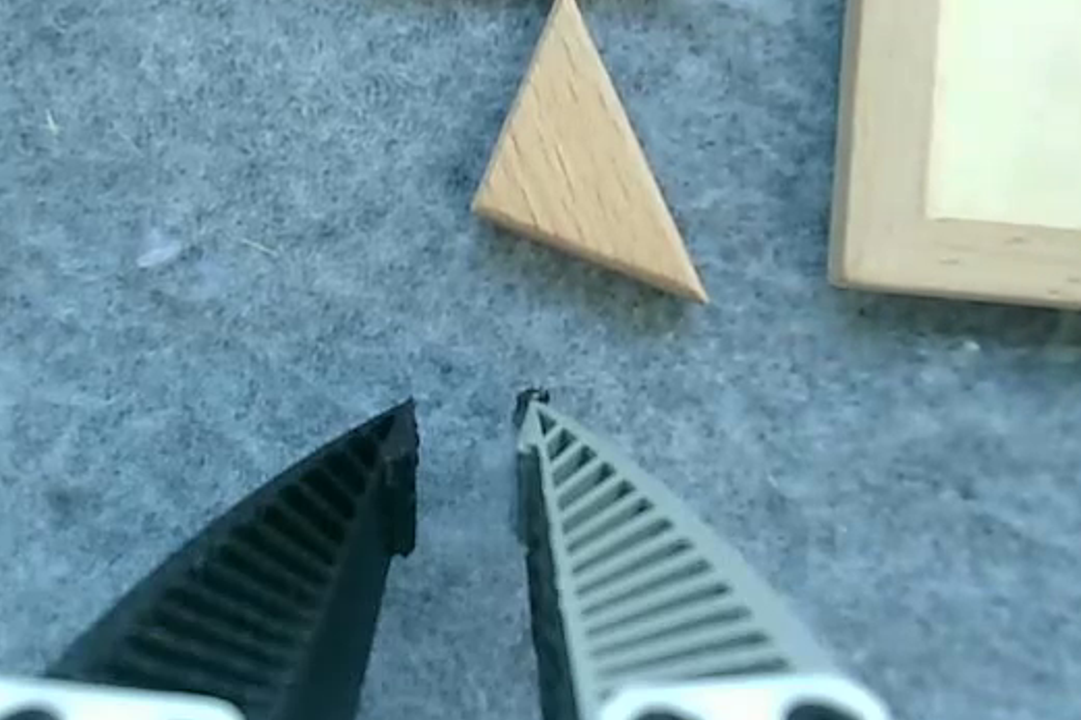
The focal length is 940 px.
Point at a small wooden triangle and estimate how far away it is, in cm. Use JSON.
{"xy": [569, 181], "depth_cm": 12.9}
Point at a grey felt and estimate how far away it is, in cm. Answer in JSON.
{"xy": [142, 135], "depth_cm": 14.8}
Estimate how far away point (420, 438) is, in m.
0.137
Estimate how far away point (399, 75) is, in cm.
14.3
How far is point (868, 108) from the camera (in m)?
0.125
